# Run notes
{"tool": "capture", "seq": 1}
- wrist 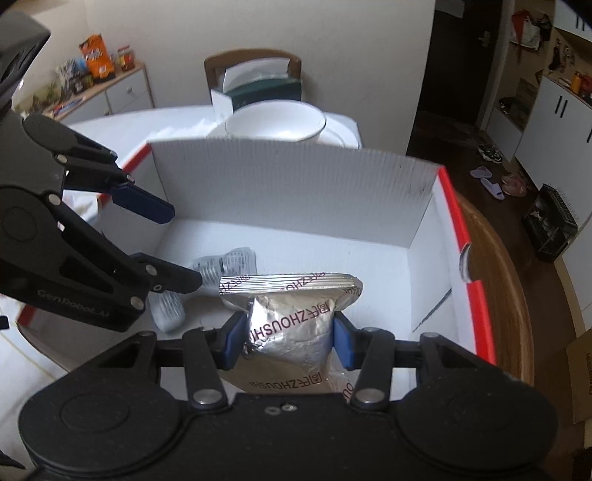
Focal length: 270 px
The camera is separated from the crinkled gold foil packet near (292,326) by 13 cm.
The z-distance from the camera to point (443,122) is 220 cm.
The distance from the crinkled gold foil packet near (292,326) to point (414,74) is 118 cm.
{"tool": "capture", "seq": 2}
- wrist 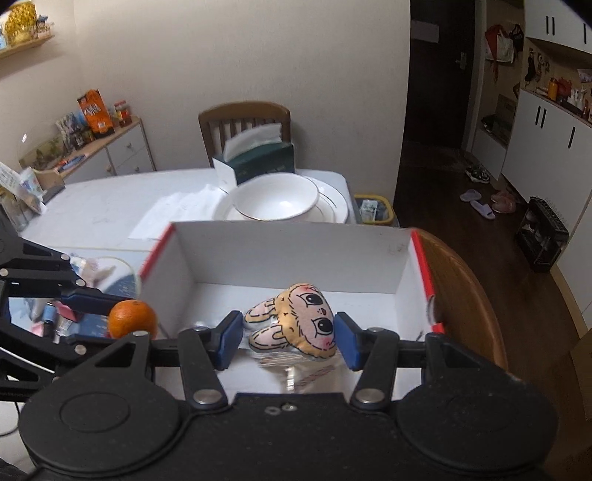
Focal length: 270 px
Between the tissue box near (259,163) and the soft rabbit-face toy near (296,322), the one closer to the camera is the soft rabbit-face toy.
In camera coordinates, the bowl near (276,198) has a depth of 39 cm.
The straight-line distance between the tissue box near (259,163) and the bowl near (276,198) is 15 cm.
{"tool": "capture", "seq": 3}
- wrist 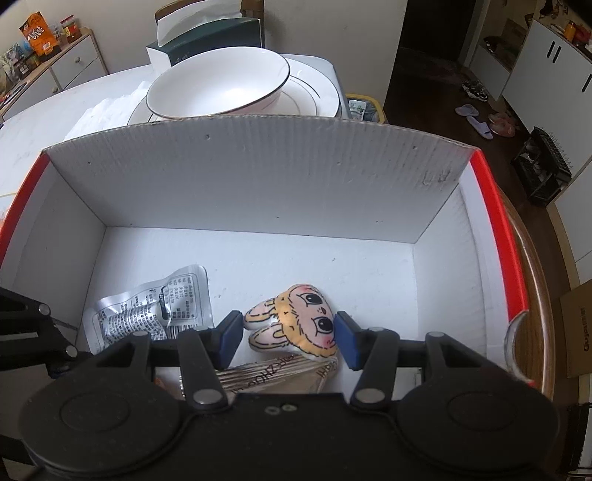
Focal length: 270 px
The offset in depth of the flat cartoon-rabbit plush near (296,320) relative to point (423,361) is 6 cm.
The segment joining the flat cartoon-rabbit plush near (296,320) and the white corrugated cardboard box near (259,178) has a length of 8 cm.
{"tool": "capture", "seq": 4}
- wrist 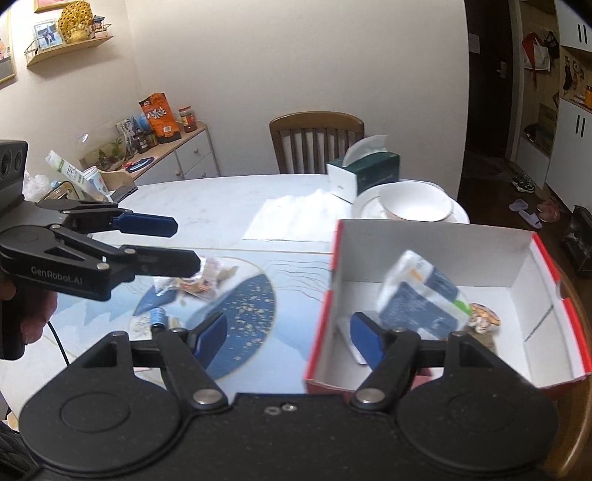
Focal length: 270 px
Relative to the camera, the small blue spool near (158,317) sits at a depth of 36 cm.
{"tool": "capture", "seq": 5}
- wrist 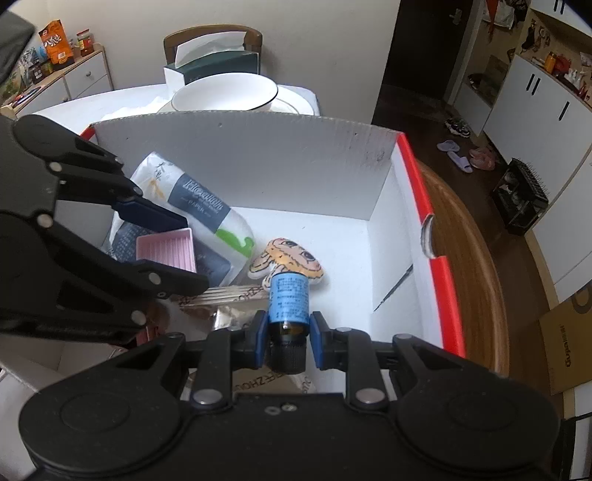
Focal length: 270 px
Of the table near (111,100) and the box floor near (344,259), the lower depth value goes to the box floor.
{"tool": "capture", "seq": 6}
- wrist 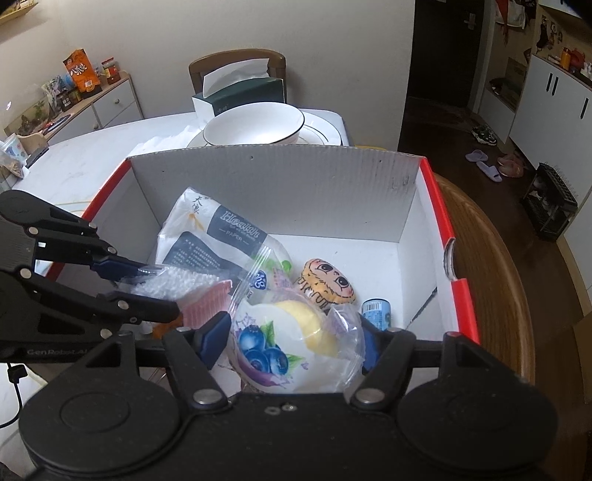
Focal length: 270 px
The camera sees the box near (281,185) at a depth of 24 cm.
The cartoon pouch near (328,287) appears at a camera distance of 22 cm.
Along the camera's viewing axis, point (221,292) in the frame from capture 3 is 19 cm out.
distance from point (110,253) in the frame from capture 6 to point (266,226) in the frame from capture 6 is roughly 16 cm
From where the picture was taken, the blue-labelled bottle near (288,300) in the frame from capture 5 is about 14 cm away.
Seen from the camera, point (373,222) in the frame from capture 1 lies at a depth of 26 cm.
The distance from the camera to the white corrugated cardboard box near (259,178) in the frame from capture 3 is 16 cm.
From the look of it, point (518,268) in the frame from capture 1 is 116 cm from the camera.
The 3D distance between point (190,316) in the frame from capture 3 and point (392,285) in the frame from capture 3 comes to 15 cm.
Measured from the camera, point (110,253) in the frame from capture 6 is 16 cm away.
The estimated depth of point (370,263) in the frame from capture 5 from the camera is 25 cm.
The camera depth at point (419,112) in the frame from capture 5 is 204 cm.
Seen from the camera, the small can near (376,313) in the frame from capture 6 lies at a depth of 20 cm.
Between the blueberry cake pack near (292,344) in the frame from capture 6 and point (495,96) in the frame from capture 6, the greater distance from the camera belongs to point (495,96) in the frame from capture 6.
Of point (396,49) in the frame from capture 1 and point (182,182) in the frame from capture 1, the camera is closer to point (182,182) in the frame from capture 1.
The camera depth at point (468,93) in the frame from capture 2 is 201 cm.
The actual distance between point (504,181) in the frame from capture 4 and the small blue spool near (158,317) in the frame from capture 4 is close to 281 cm.
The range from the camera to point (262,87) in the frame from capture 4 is 111 cm.
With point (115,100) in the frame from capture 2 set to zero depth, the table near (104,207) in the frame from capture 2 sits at -51 cm.
